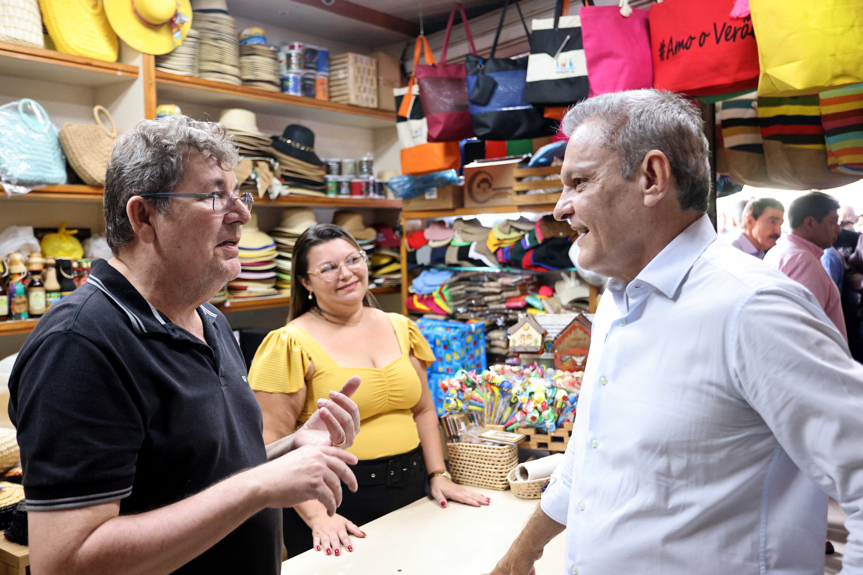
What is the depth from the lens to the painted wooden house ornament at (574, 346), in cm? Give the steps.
Edges: (581, 313), (569, 371)
True size parallel to the image plane ≈ 29.0 cm
Size in the image = √((581 − 569)² + (371 − 313)²) = 59 px
Focal length ≈ 630 px
Distance from the camera = focal length × true size ÷ size in the image = 630 × 29.0 ÷ 59 = 309.7 cm
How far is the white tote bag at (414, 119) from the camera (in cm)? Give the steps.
Edges: (404, 87), (415, 145)
True size parallel to the image plane ≈ 33.5 cm
Size in the image = √((415 − 404)² + (145 − 87)²) = 59 px
Distance from the camera = focal length × true size ÷ size in the image = 630 × 33.5 ÷ 59 = 357.7 cm
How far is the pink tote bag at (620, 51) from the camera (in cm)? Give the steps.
Edges: (614, 6), (614, 92)
True size parallel to the image plane ≈ 34.0 cm
Size in the image = 92 − 6 = 86 px
Distance from the camera = focal length × true size ÷ size in the image = 630 × 34.0 ÷ 86 = 249.1 cm
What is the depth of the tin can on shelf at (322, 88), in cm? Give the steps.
Edges: (322, 72), (321, 100)
True size parallel to the image plane ≈ 18.1 cm
Size in the image = √((322 − 321)² + (100 − 72)²) = 28 px
Distance from the camera = focal length × true size ÷ size in the image = 630 × 18.1 ÷ 28 = 407.2 cm
